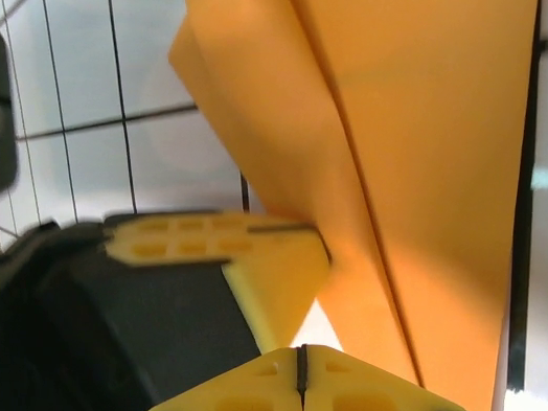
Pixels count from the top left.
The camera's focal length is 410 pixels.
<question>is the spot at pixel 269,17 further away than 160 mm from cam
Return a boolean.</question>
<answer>false</answer>
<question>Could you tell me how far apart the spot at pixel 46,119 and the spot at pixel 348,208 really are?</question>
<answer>~293 mm</answer>
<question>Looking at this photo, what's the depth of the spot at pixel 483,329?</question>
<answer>~102 mm</answer>
